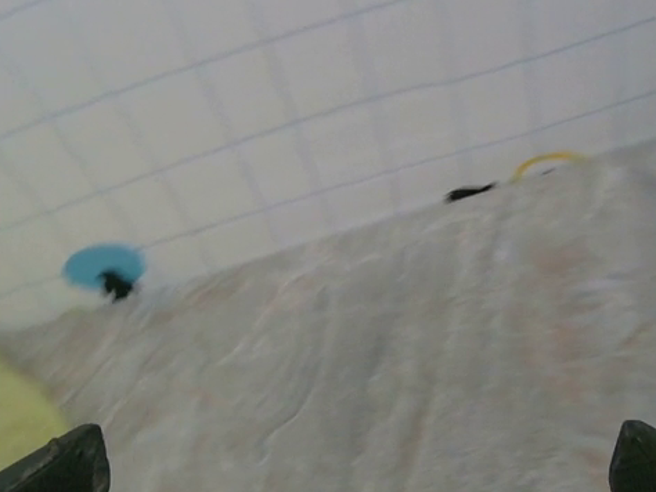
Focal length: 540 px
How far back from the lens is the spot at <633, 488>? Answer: 8.4 cm
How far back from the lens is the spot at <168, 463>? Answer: 39.9 cm
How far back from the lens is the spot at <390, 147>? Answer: 51.3 cm
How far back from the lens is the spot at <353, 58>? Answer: 46.0 cm
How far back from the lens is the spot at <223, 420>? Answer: 41.3 cm
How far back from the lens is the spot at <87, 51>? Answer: 44.8 cm
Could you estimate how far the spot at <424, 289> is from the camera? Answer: 44.6 cm
